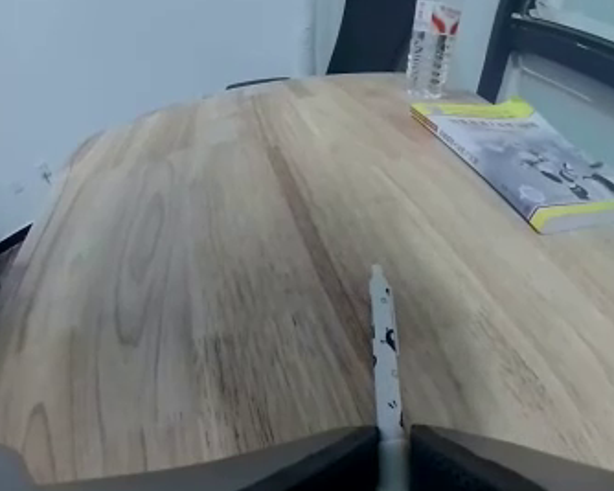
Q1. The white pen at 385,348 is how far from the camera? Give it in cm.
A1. 11.9

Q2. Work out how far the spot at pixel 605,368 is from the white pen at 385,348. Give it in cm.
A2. 13.3

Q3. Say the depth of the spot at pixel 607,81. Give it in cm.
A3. 37.6

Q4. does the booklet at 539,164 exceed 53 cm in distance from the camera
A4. no

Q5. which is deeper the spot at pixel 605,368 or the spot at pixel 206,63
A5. spot at pixel 206,63

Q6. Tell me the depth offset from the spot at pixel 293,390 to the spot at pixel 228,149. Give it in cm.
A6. 20.1

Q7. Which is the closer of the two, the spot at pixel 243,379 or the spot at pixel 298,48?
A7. spot at pixel 243,379

